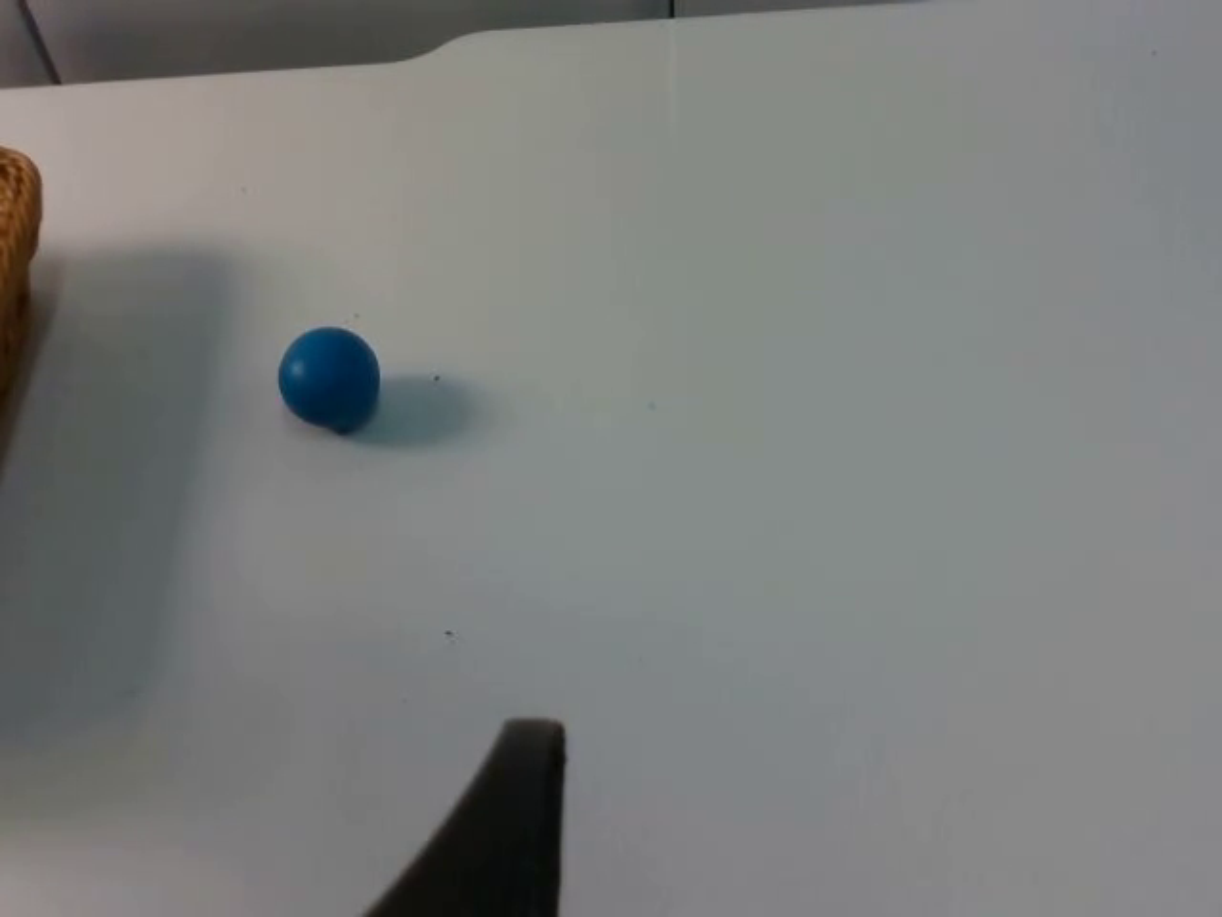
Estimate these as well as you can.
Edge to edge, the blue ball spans 4.1 centimeters.
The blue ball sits 48.2 centimeters from the camera.
